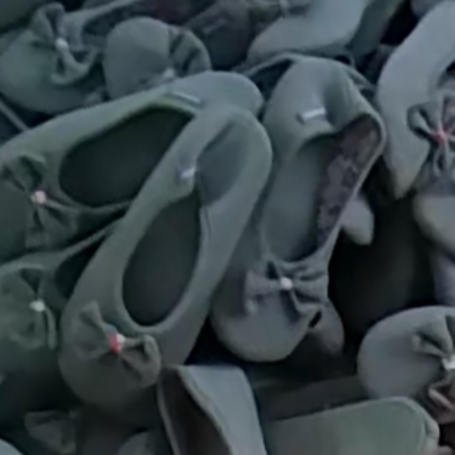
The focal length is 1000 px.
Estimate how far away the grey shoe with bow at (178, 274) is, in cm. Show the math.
Endpoints: (240, 106), (92, 406)
Real span ~ 24.7 cm
Span in pixels = sqrt((240 - 92)**2 + (406 - 106)**2) = 335 px
Distance from the camera = focal length * real span / span in pixels = 1000 * 24.7 / 335 = 73.7 cm
